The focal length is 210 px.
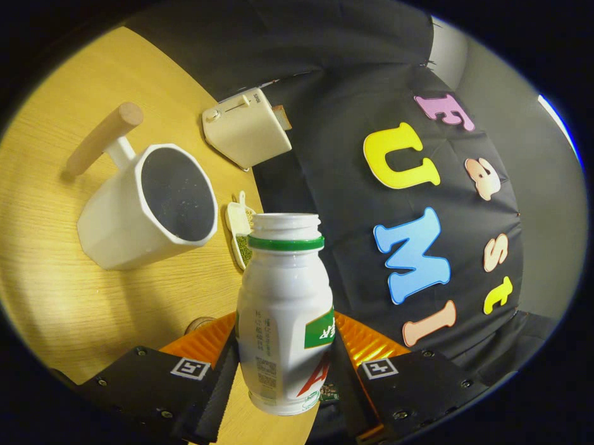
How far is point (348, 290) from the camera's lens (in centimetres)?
64.9

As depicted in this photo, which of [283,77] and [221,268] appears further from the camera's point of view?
[283,77]

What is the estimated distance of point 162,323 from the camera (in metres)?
0.149

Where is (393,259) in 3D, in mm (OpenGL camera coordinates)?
(325, -137, -631)

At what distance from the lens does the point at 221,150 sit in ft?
1.315

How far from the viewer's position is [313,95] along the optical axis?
699 millimetres

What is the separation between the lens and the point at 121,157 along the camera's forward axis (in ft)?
0.271

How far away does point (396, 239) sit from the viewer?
0.634 meters

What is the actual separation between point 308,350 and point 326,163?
678 millimetres

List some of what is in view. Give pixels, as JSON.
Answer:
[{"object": "table", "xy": [49, 280]}]

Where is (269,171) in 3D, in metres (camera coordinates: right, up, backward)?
(-0.097, 0.208, -0.713)

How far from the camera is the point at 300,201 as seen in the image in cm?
69.0

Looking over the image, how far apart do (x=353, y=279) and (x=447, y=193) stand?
50.5 cm

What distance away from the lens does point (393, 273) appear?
0.628m

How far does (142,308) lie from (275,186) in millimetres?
619

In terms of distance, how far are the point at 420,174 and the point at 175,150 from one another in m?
0.751

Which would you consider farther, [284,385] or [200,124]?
[200,124]

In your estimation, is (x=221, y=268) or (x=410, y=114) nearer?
(x=221, y=268)
